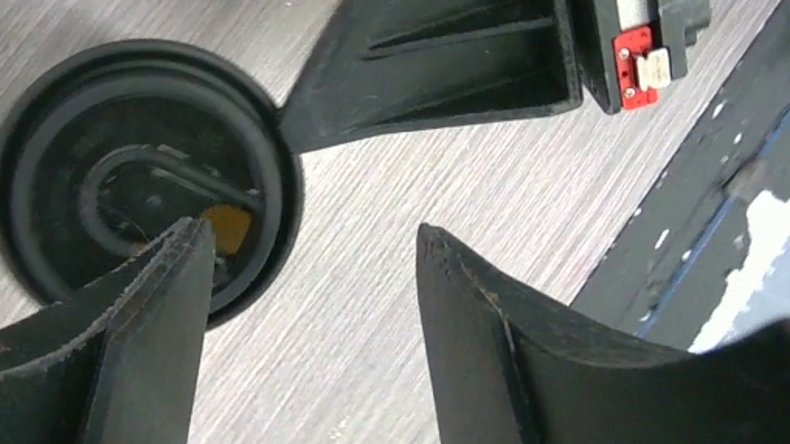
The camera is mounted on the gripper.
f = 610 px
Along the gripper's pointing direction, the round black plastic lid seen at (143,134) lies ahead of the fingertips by 31 mm.
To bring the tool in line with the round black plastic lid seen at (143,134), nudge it left.
